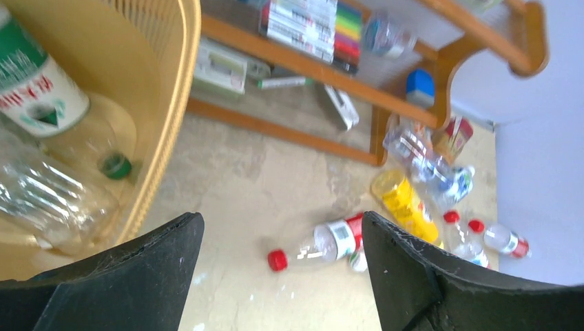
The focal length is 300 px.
What about the green-label bottle located at (35, 83), within 0.1 meters of the jaw tips? Format: JSON -> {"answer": false}
how much distance between gripper fingers and the red-label bottle located at (324, 241)
[metres] Format: JSON -> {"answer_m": 0.354}
